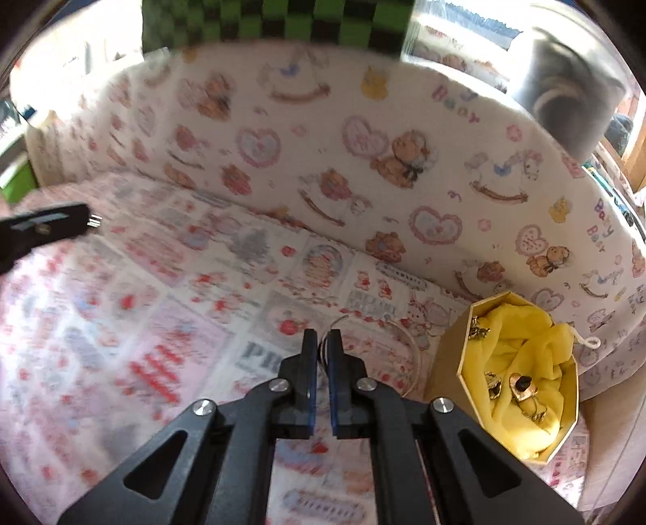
**Question:** How far back from the lens is the spot at [401, 262]?
**Answer:** 7.2 inches

**Question:** If I'm looking through this camera, how far away is the spot at [374, 161]?
**Answer:** 5.2 inches

**Question:** Could you estimate how far the spot at [500, 187] is from the camera?
**Answer:** 4.3 inches

